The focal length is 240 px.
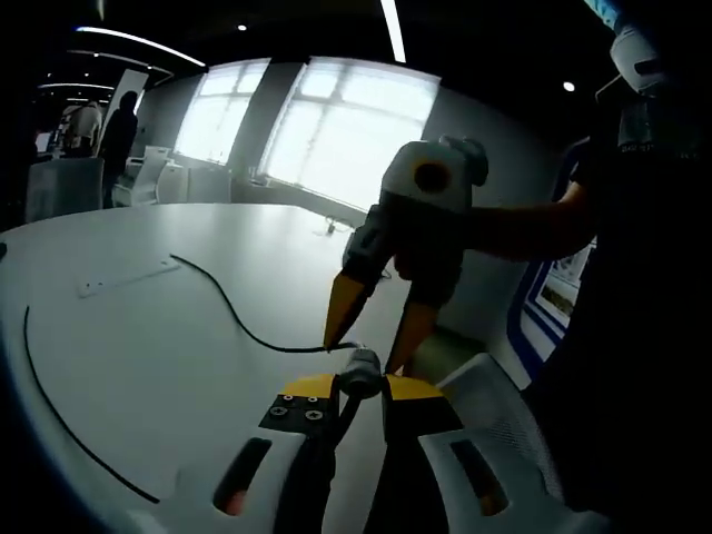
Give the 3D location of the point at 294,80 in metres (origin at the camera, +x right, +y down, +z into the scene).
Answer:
(-0.898, -2.586, 2.357)

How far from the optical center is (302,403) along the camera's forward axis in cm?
8.1

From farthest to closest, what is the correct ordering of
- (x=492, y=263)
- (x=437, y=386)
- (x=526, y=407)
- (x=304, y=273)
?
(x=492, y=263) > (x=304, y=273) > (x=437, y=386) > (x=526, y=407)

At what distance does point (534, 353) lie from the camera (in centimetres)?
140.3

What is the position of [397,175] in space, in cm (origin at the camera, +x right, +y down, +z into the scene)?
(3.0, -7.5, 17.4)

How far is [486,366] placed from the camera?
282mm

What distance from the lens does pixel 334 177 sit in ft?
8.27

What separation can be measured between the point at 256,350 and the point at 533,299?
212.2 cm

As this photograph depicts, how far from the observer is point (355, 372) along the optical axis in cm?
10.4

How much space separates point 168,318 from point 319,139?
106.95 inches

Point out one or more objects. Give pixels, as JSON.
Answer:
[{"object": "cable gland", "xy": [358, 371]}]

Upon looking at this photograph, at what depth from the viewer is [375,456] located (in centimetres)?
24.2

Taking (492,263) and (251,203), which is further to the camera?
(251,203)

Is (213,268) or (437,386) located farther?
(213,268)

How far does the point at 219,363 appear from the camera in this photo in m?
0.29

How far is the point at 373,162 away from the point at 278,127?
4.702ft

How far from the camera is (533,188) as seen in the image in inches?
72.51

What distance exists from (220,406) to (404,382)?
26.9 centimetres
